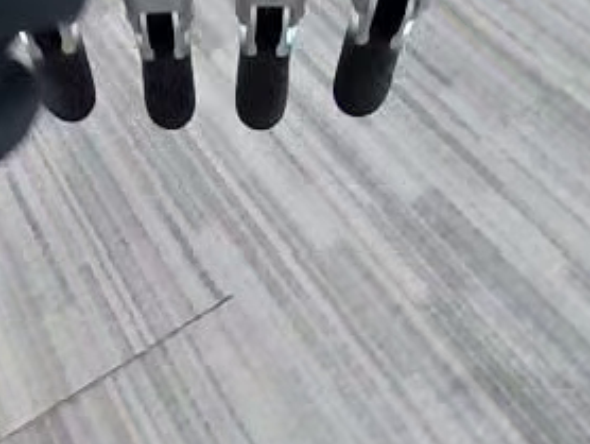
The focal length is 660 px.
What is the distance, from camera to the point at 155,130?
0.754 meters

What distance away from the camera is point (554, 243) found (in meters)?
0.617

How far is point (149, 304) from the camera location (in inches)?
25.70

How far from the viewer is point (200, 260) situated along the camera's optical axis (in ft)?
2.189

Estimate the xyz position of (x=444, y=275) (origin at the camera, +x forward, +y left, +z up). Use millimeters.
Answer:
(618, -137, -50)

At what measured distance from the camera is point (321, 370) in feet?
1.950

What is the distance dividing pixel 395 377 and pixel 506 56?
14.41 inches

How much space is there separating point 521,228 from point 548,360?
0.126 m

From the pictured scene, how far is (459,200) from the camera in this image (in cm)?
65.1

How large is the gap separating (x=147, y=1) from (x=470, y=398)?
1.614 ft

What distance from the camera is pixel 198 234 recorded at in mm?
682

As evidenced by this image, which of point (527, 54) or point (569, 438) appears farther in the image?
point (527, 54)

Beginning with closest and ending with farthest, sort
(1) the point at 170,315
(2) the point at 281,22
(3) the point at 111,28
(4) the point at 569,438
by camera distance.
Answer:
(2) the point at 281,22, (4) the point at 569,438, (1) the point at 170,315, (3) the point at 111,28

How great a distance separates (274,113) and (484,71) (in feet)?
1.893

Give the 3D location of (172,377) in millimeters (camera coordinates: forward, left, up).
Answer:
(614, 116, -147)

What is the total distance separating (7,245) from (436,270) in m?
0.458

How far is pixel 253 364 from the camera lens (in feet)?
1.990

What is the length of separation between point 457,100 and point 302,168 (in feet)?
0.571

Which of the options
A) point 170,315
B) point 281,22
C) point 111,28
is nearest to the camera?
point 281,22

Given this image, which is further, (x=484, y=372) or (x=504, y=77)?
(x=504, y=77)

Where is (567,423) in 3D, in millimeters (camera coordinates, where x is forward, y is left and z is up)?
(543, -219, -164)

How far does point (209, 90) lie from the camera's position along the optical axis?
2.523 ft
